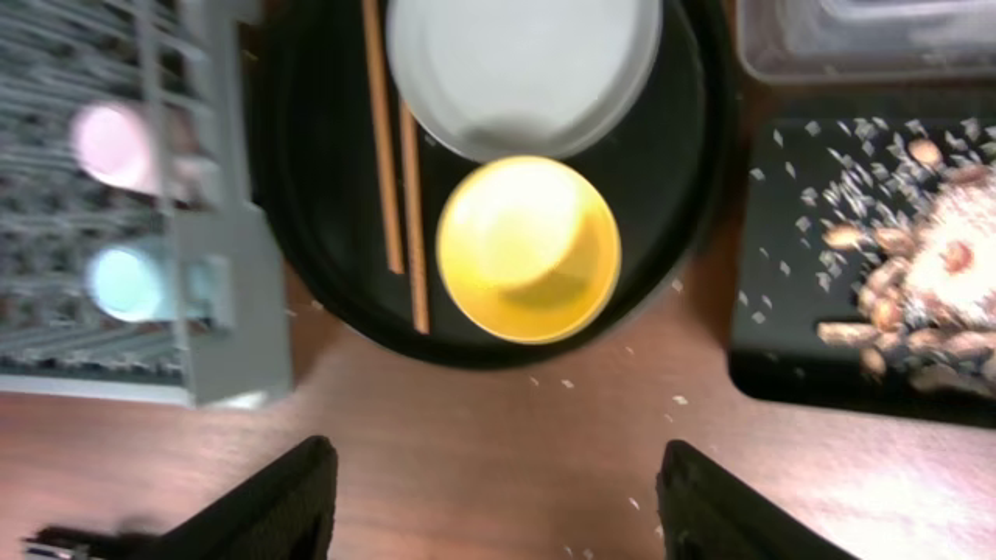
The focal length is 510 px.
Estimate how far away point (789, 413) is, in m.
0.346
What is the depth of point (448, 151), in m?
0.384
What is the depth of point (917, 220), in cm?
31.0
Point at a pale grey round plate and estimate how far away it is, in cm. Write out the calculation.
Pixel: (520, 72)
Edges: (396, 80), (645, 80)
Apparent size = 645 - 396 = 249 px
Real size ≈ 17.5 cm
Depth = focal length * real size / apparent size = 510 * 17.5 / 249 = 35.8 cm
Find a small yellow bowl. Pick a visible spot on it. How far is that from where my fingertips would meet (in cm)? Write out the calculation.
Where the fingertips would meet: pixel (492, 463), depth ≈ 9.5 cm
Small yellow bowl: pixel (526, 240), depth ≈ 37.5 cm
Ahead = object depth - fingertip depth = 37.5 - 9.5 = 28.0 cm
Right of the fingertips ≈ 2.5 cm
Down from the fingertips ≈ -6.3 cm
Distance = sqrt(ahead^2 + right^2 + down^2) = sqrt(28.0^2 + 2.5^2 + (-6.3)^2) = 28.8 cm
